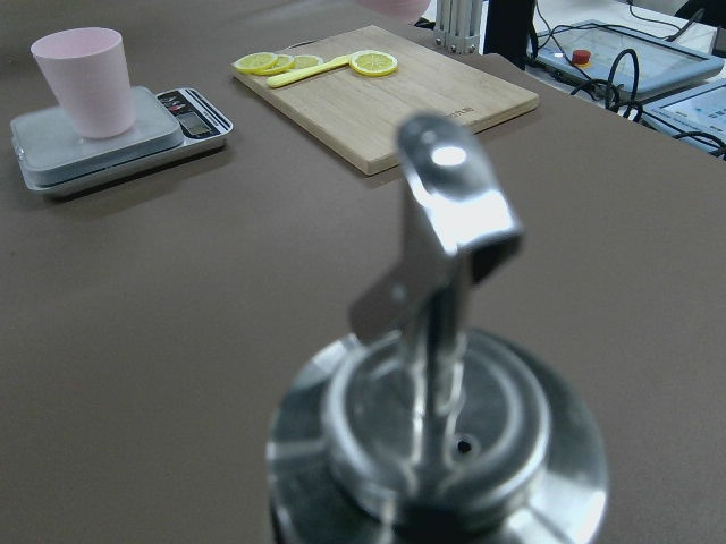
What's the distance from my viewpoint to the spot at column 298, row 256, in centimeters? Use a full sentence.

Seen from the camera, the spot at column 298, row 256 lies at a depth of 42.5 centimeters.

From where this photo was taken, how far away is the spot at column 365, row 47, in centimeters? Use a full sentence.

Seen from the camera, the spot at column 365, row 47 lies at a depth of 72.7 centimeters.

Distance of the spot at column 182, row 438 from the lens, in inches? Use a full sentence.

The distance between the lens and the spot at column 182, row 438 is 12.1 inches.

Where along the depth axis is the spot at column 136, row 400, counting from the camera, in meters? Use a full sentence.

The z-distance from the camera to the spot at column 136, row 400 is 0.327 meters.

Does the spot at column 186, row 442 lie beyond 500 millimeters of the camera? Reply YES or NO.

NO

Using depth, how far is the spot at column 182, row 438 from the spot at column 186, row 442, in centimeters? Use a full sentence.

Between the spot at column 182, row 438 and the spot at column 186, row 442, the distance is 0.5 centimeters.

